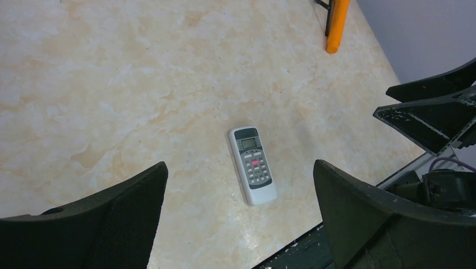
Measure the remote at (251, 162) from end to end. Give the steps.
True span ≈ 13.0 cm
Edge pixels: (241, 127), (264, 202)
Span in the image = √((264 - 241)² + (202 - 127)²) = 78 px
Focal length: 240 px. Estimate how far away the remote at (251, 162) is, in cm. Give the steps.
Depth = focal length × true span / span in the image = 240 × 13.0 / 78 = 40.0 cm
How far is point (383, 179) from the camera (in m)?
0.55
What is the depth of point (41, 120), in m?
0.32
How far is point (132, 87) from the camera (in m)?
0.38
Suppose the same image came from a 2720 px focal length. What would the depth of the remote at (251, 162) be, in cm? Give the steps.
Depth = focal length × true span / span in the image = 2720 × 13.0 / 78 = 453.3 cm
